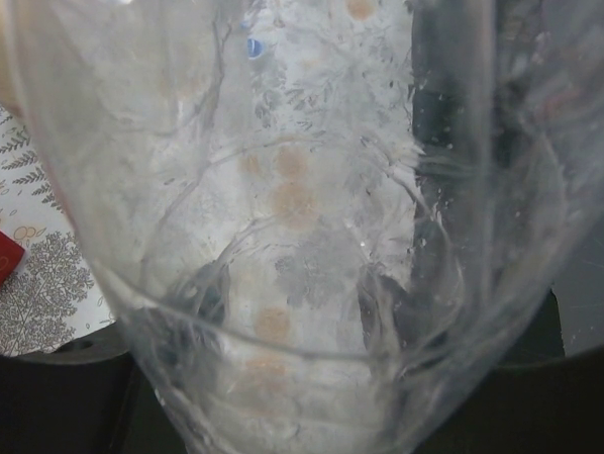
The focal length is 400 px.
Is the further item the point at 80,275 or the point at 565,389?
the point at 80,275

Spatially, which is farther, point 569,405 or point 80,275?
point 80,275

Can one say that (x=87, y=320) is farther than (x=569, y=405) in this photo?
Yes

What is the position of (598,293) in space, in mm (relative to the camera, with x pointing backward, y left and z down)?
(-347, -260, 58)

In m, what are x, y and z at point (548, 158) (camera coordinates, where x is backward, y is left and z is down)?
(-0.329, -0.205, -0.057)

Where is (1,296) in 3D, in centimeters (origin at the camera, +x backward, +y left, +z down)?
(-29.5, 22.9, 5.3)

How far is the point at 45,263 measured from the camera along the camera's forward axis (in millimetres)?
307

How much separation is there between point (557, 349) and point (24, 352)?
412 millimetres

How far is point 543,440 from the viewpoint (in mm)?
50

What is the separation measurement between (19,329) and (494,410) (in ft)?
1.10

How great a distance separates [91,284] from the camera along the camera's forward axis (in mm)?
305

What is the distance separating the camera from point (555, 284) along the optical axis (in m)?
0.34

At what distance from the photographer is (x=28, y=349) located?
0.931 ft

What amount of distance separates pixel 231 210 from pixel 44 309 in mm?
172

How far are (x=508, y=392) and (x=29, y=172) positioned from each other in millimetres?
390

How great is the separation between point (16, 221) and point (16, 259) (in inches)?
1.38

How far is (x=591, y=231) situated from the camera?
368 mm

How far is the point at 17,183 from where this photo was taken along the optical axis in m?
0.33

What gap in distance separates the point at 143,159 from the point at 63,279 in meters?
0.13

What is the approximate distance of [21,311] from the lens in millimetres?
292

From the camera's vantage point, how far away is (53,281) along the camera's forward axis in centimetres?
30.3
